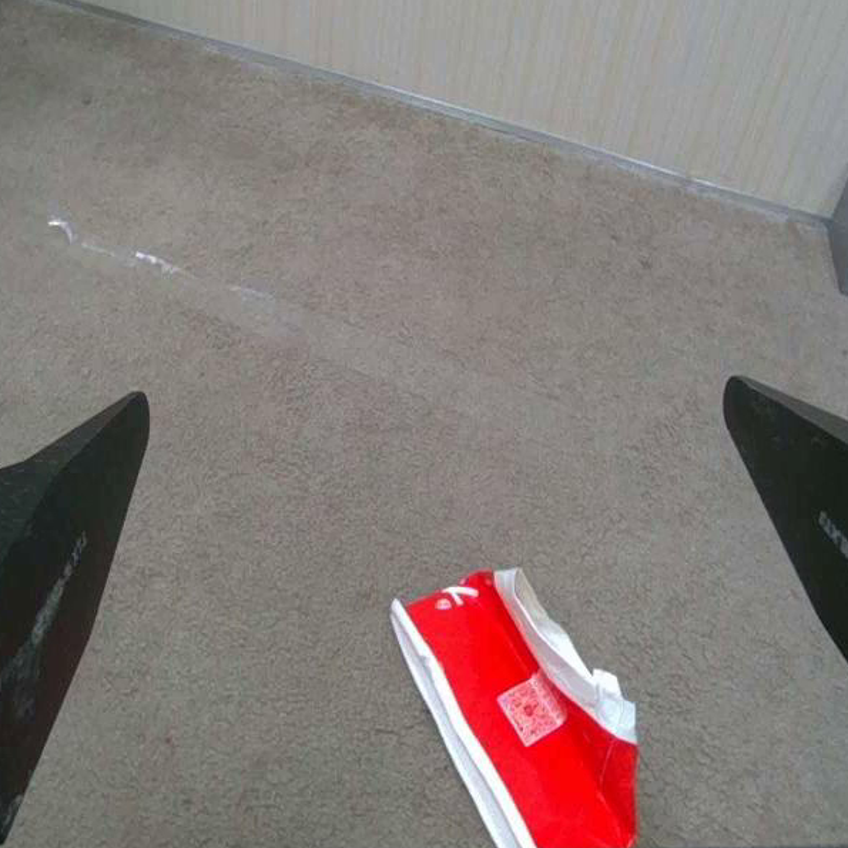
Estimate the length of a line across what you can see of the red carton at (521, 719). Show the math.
Actual size ~ 9.8 cm
Endpoints: (451, 753), (613, 676)
Apparent size = sqrt((613 - 451)**2 + (753 - 676)**2) = 179 px
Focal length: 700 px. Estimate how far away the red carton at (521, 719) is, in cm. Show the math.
Depth = focal length * actual size / apparent size = 700 * 9.8 / 179 = 38.3 cm
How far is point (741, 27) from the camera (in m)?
0.83
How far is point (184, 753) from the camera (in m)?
0.39
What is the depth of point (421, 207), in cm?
80.0
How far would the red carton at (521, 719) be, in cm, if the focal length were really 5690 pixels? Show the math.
Depth = focal length * actual size / apparent size = 5690 * 9.8 / 179 = 311.5 cm
